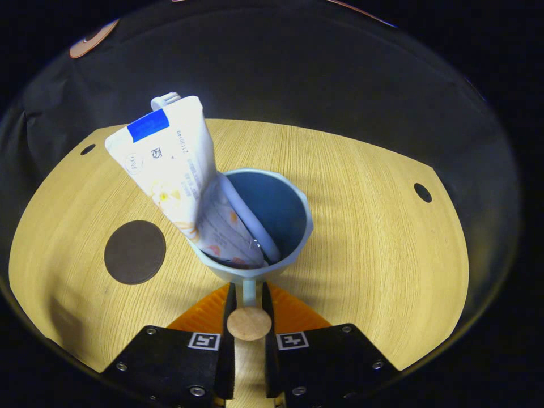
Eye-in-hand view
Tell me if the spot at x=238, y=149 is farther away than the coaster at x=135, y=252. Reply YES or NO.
YES
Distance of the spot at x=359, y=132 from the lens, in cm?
Somewhere near 36.0 centimeters.
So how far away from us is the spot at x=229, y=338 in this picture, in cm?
It's 6.4 centimeters away.
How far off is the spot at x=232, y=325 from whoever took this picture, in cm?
I'd say 7.1 centimeters.
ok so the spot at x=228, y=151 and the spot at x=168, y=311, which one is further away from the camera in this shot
I think the spot at x=228, y=151.
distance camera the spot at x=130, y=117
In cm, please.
It's 36.2 centimeters away.
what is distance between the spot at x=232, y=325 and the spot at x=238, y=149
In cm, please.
Roughly 32.9 centimeters in a straight line.
